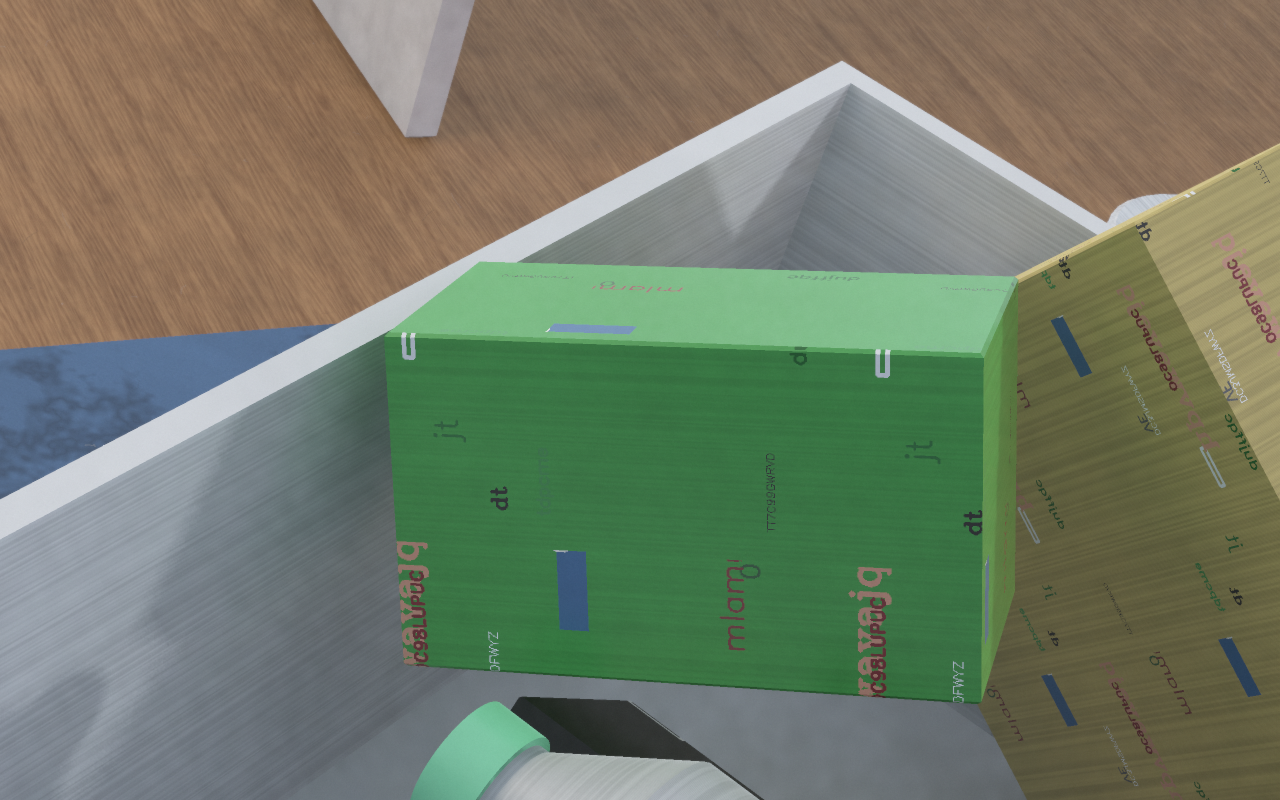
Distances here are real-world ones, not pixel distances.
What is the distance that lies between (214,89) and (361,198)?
0.176m

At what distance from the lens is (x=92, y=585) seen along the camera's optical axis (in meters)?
0.532

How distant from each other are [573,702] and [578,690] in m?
0.127

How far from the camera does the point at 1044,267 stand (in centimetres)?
58.1

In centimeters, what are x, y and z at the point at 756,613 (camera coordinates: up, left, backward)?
(-4.5, -2.5, -54.4)

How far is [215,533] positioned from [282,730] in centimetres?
10.8

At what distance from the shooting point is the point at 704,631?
54.8cm

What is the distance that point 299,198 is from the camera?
6.873ft

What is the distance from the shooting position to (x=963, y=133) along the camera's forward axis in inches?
98.46

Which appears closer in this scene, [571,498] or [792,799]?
[571,498]

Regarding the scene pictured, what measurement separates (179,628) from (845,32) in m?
2.086

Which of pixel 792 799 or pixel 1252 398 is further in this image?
pixel 792 799

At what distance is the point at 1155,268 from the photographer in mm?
545

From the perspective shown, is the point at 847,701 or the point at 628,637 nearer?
the point at 628,637

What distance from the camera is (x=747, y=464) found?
1.756 feet

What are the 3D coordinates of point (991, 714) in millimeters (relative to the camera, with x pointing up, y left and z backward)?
(-84, -94, -691)

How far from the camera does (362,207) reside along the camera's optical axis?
2.111 meters

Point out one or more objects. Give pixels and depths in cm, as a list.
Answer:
- box (709,476): 53.8 cm
